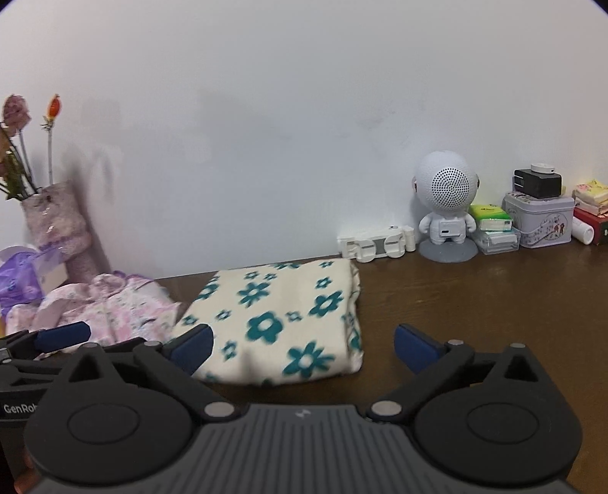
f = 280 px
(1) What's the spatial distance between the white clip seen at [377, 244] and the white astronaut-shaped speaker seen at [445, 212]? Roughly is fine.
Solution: roughly 102 millimetres
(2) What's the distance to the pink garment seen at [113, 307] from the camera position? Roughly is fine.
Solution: roughly 300 millimetres
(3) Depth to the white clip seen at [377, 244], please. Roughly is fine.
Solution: roughly 373 millimetres
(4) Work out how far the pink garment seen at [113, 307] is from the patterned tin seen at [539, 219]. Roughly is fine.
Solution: roughly 570 millimetres
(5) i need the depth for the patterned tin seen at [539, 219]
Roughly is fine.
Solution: roughly 284 millimetres
